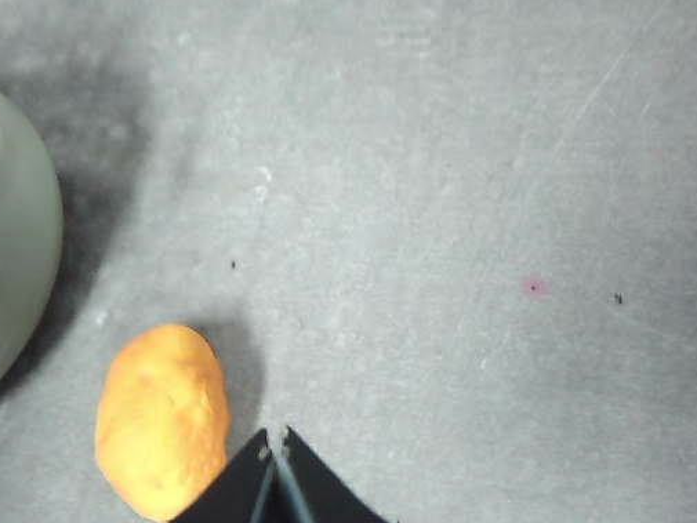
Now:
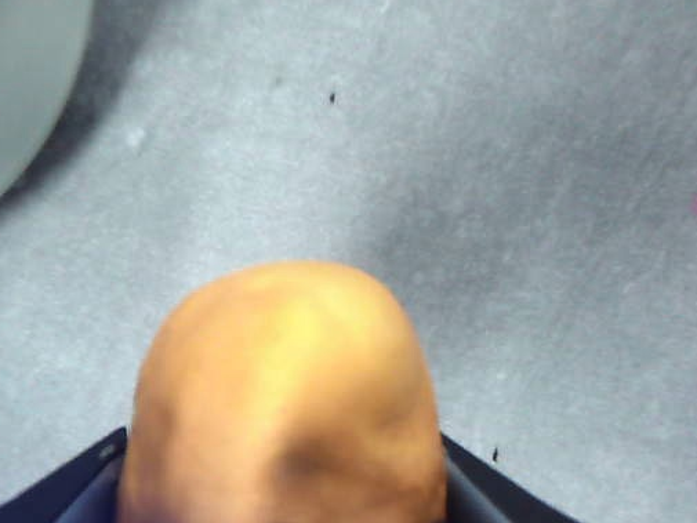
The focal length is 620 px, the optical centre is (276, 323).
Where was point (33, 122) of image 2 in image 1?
[18, 317]
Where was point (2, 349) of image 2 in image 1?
[10, 492]
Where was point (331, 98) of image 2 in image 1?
[233, 265]
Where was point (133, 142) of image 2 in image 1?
[99, 322]
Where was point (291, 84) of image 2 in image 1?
[204, 261]
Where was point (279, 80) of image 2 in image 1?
[195, 261]
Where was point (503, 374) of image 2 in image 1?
[393, 454]
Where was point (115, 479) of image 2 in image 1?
on the gripper
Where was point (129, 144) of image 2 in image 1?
[96, 324]
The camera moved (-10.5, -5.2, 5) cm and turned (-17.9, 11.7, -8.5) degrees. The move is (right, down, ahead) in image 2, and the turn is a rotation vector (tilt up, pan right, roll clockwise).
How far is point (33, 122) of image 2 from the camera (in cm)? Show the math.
Same point in image 1: (18, 317)
Lens distortion: small
Without the rotation = (18, 317) rotated by (17.9, -11.7, 8.5) degrees = (-152, 45)
Parallax in x = -152 - 33 = -185 px
Pixels from centre = -152 - 276 = -428 px
Depth = (focal length * move right - pixels from centre * move ahead) / parallax = (620 * (-10.5) - (-428) * 5) / (-185) = (-6510 - (-2140)) / (-185) = -4370 / (-185) = 23.6 cm
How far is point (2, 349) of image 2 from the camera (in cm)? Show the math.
Same point in image 1: (10, 492)
Lens distortion: small
Without the rotation = (10, 492) rotated by (17.9, -11.7, 8.5) degrees = (-157, 248)
Parallax in x = -157 - 2 = -159 px
Pixels from centre = -157 - 276 = -433 px
Depth = (focal length * move right - pixels from centre * move ahead) / parallax = (620 * (-10.5) - (-433) * 5) / (-159) = (-6510 - (-2165)) / (-159) = -4345 / (-159) = 27.3 cm
